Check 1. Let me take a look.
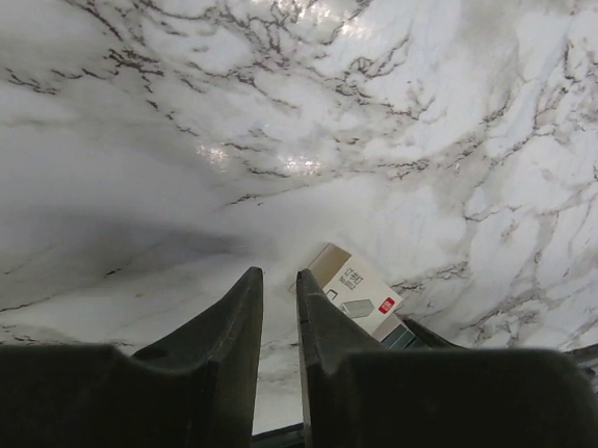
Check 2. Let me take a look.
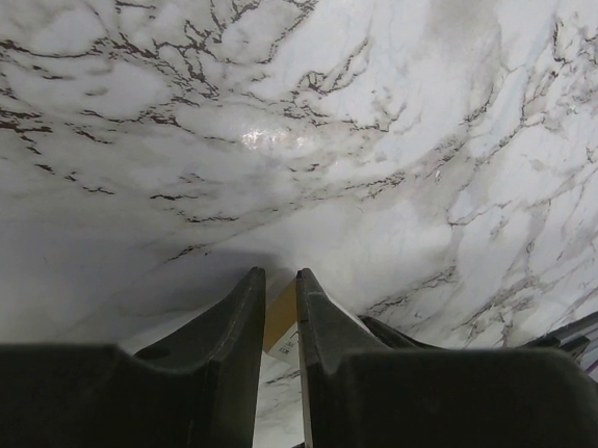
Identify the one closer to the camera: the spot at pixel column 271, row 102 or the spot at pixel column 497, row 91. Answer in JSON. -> {"result": "spot at pixel column 271, row 102"}
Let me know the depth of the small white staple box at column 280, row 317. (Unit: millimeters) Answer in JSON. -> {"result_mm": 152}
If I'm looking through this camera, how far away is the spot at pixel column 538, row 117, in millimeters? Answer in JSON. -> {"result_mm": 206}
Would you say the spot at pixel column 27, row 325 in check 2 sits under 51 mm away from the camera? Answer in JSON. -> {"result": false}
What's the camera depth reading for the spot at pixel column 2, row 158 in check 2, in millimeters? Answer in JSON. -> {"result_mm": 90}
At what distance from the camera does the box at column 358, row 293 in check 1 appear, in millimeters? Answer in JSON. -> {"result_mm": 189}
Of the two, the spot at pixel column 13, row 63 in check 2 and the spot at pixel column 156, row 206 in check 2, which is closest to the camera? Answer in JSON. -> {"result": "spot at pixel column 13, row 63 in check 2"}
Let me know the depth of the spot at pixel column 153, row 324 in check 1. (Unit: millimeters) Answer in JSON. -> {"result_mm": 160}
